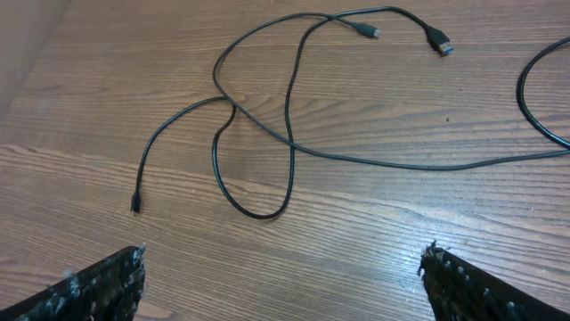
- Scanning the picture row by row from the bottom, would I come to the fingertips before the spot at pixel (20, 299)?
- no
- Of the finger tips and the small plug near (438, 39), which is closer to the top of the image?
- the small plug near (438, 39)
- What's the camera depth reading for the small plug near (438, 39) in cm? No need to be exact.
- 36 centimeters
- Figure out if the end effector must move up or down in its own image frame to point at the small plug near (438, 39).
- up
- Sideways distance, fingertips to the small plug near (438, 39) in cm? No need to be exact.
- 19 centimeters to the right
